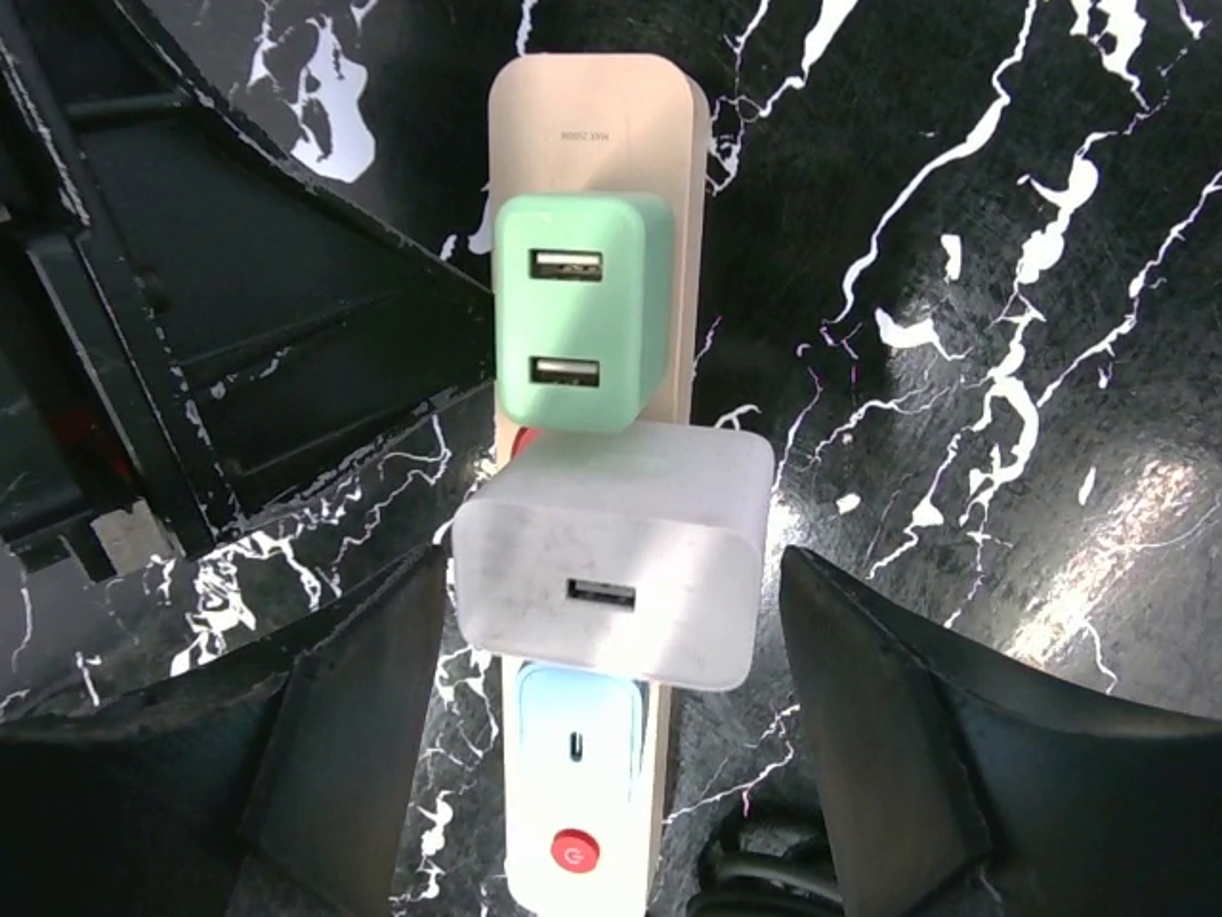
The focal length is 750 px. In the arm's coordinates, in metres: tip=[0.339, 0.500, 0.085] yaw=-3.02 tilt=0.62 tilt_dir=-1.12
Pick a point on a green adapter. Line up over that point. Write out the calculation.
Green adapter: pixel (583, 262)
Where the gripper would land: (609, 564)
Error right in the picture ≈ -0.001 m
Error up in the picture ≈ 0.058 m
Picture right, in the arm's axes = (cos(yaw), sin(yaw)) = (cos(-3.02), sin(-3.02)) = (-0.993, -0.121)
Picture up, in the arm's axes = (-sin(yaw), cos(yaw)) = (0.121, -0.993)
Move = error right * picture right + error up * picture up = -0.001 * (-0.993, -0.121) + 0.058 * (0.121, -0.993) = (0.008, -0.057) m
New position = tip + move = (0.339, 0.500) + (0.008, -0.057) = (0.347, 0.443) m
Length of the move = sqrt(0.008^2 + (-0.057)^2) = 0.058 m
Lined up before moving (within 0.02 m)? 0.058 >= 0.02, so no
